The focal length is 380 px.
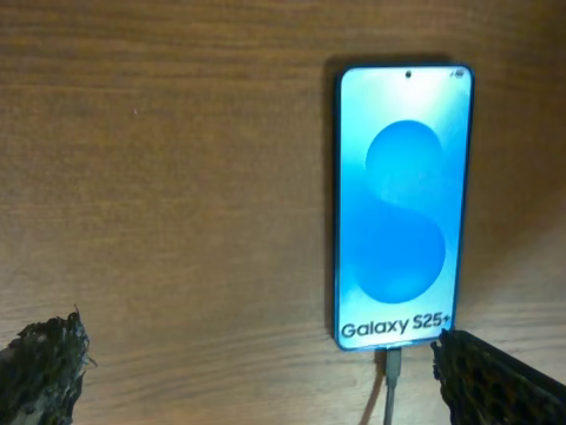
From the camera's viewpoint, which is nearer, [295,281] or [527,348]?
[295,281]

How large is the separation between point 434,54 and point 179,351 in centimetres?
21.3

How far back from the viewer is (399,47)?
0.661 feet

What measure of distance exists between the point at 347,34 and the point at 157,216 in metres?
0.133

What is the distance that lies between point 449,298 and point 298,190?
112 millimetres

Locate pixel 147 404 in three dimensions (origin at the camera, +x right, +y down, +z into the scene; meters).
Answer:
(-0.077, 0.109, 0.213)

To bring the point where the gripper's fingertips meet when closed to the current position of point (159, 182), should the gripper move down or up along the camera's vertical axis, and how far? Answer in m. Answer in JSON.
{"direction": "up", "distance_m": 0.049}

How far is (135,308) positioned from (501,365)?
174 millimetres

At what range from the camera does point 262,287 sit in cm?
21.3

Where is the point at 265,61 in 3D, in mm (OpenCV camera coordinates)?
(-9, -74, 188)

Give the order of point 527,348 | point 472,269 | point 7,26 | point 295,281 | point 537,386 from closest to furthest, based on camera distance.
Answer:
point 537,386 < point 7,26 < point 295,281 < point 472,269 < point 527,348

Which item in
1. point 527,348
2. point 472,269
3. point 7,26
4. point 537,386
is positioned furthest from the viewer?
point 527,348

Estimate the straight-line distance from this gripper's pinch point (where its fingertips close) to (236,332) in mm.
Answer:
127

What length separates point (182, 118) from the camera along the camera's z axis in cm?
18.5

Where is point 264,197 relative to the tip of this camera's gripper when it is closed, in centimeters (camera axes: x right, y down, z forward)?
(-0.5, -4.2, 10.8)

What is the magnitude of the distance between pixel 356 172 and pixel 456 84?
0.229ft

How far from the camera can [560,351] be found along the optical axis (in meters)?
0.272

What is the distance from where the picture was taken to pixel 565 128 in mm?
234

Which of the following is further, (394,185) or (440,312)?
(440,312)

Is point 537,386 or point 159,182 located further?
point 159,182

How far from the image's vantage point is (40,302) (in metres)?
0.189

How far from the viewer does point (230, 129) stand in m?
0.191

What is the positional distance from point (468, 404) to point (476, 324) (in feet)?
0.599

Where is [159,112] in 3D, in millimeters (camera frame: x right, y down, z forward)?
(-60, -48, 183)

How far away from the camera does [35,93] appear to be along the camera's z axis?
16.9 cm

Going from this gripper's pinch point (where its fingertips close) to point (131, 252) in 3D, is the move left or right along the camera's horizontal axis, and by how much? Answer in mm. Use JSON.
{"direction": "left", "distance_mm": 73}

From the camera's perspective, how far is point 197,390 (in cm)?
21.8
